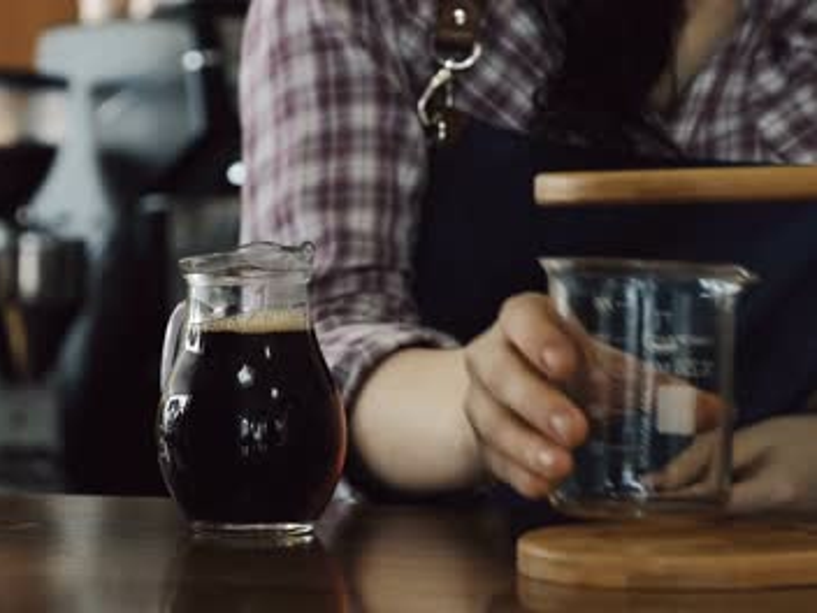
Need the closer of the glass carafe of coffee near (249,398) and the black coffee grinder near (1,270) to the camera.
the glass carafe of coffee

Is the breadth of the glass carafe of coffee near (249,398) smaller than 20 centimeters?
yes

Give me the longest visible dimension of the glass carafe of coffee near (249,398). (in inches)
approx. 5.1 inches

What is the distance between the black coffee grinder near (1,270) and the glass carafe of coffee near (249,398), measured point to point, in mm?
approx. 1842 millimeters

